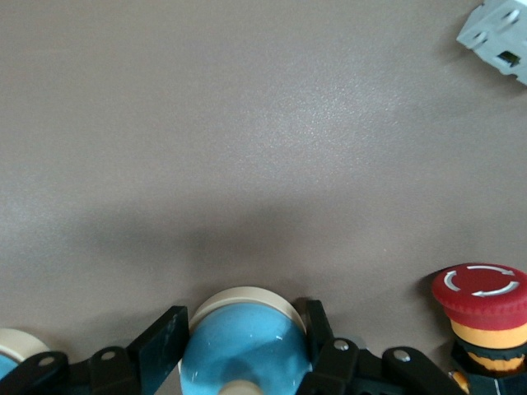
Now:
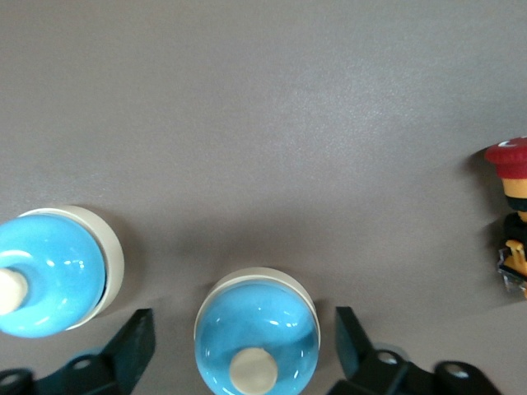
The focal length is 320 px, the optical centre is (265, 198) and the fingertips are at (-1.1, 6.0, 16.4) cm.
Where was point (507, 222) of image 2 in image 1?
[454, 354]
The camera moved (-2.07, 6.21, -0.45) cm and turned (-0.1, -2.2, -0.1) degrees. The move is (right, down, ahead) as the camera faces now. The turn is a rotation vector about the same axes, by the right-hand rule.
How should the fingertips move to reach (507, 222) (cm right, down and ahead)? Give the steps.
Match in image 1: (454, 354)
Lens distortion: small
Without the rotation = (454, 354) rotated by (0.1, 2.2, 0.1) degrees = (471, 357)
Parallax in y = 357 - 222 = 135 px
Pixels from centre = 357 - 198 = 159 px
Depth = (focal length · move down - pixels from centre · move ahead) / parallax = (320 · 6.21 - 159 · (-0.45)) / 135 = (1987.2 - (-71.55)) / 135 = 2058.75 / 135 = 15.2 cm
Right of the camera = (x - centre x) · depth / focal length = (507 - 265) · 15.2 / 320 = 11.5 cm
Down from the camera = (y - centre y) · depth / focal length = (222 - 198) · 15.2 / 320 = 1.1 cm
From the fingertips = (right, down, depth) - fingertips = (11.5, 1.1, 15.2) - (-1.1, 6.0, 16.4) = (12.6, -4.9, -1.2) cm
Between the fingers? no
